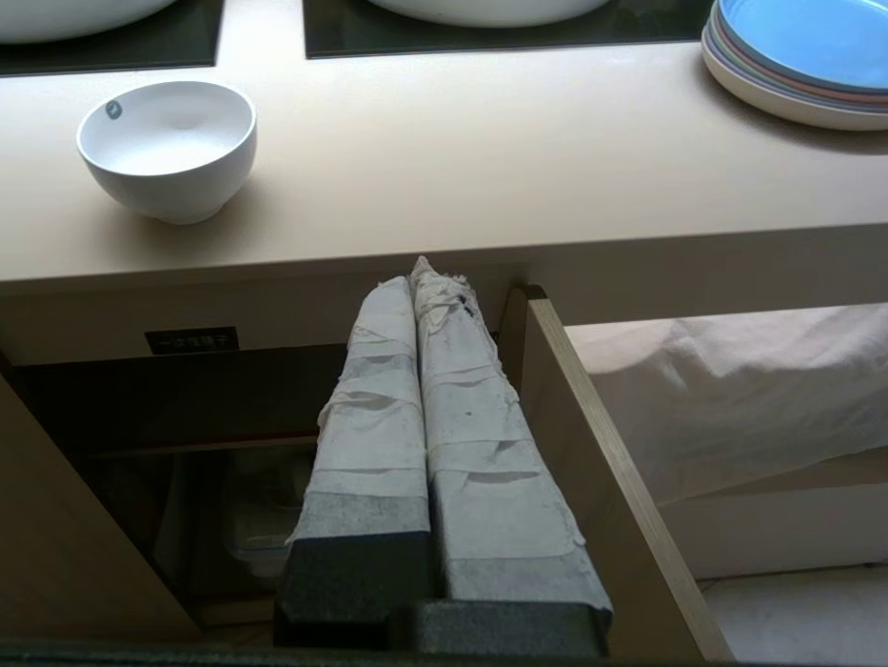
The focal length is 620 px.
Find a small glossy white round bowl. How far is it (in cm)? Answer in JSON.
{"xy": [167, 134], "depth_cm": 44.4}
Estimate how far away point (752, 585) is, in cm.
115.4
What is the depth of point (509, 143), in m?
0.49
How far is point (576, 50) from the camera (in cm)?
58.8
